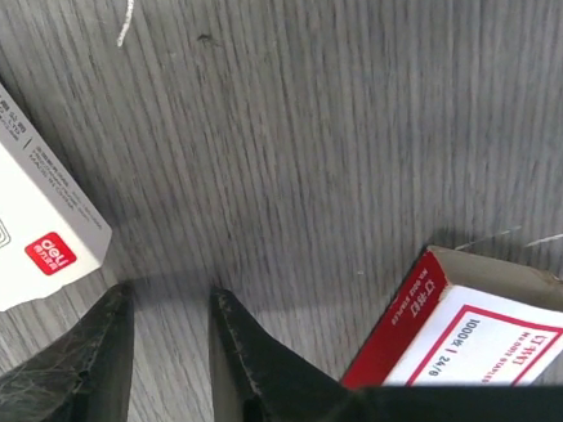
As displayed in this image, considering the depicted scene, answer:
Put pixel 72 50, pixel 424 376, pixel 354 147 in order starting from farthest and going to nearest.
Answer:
1. pixel 424 376
2. pixel 354 147
3. pixel 72 50

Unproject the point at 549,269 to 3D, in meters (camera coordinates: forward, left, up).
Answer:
(0.154, -0.066, -0.015)

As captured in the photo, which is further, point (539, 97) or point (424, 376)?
point (424, 376)

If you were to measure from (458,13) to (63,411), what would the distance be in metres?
0.099

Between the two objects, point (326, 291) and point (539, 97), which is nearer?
point (539, 97)

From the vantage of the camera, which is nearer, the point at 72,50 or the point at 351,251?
the point at 72,50

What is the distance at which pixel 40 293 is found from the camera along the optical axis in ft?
0.386

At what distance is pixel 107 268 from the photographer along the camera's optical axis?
0.454 feet

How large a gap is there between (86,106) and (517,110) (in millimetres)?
90

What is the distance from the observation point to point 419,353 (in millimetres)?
143

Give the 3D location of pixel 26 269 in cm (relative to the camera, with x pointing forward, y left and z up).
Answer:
(11.4, 5.6, -1.3)

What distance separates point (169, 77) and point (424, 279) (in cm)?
7.7

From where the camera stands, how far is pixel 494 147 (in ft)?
0.432

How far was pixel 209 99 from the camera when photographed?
117 mm

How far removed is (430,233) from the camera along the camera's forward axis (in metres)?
0.143

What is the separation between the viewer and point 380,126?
4.92 inches

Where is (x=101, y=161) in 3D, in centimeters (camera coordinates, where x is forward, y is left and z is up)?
(12.1, 4.0, 1.1)

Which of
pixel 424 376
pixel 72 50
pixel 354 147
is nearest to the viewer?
pixel 72 50

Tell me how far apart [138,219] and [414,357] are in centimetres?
7.6

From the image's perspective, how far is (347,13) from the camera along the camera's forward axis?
11.1 centimetres

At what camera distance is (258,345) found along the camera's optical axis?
100 millimetres

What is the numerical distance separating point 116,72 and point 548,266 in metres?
0.116

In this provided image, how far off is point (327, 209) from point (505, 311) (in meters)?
0.046
